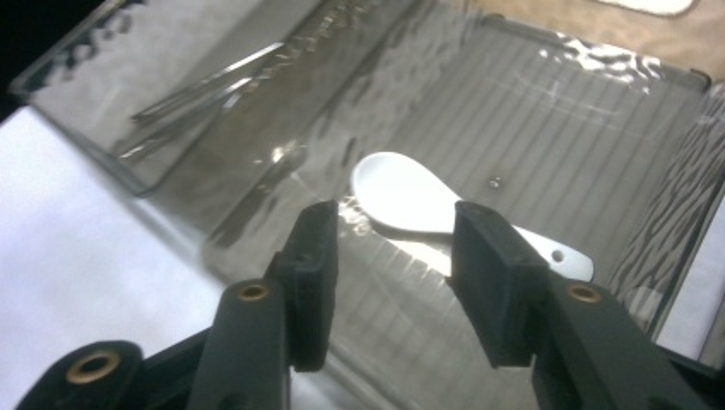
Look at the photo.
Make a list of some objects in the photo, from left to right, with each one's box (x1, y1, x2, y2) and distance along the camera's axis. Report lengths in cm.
- clear plastic tray: [10, 0, 321, 195]; 27.8 cm
- clear plastic tray: [173, 2, 710, 408]; 22.4 cm
- white plastic spoon: [352, 152, 593, 282]; 21.2 cm

